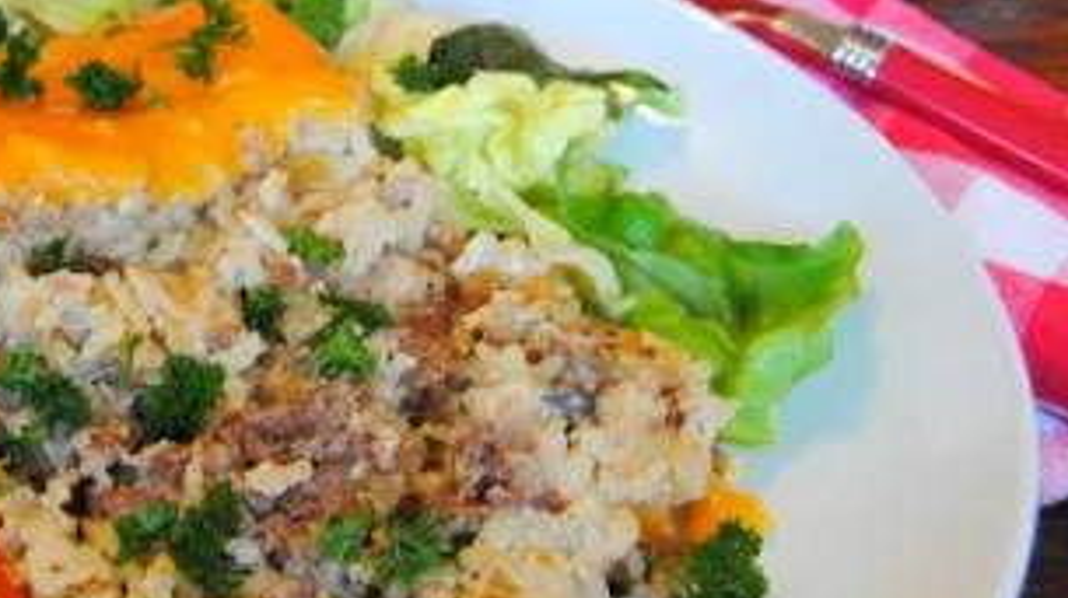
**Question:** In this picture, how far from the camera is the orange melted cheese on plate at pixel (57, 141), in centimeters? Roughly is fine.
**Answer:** 58

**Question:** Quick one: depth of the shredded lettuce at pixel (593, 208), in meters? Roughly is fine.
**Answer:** 0.61

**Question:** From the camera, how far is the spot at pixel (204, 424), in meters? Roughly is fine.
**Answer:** 0.55

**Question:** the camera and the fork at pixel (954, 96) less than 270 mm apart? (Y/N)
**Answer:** N

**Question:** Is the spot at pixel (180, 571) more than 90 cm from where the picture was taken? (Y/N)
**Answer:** N

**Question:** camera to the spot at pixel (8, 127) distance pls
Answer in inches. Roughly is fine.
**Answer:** 23

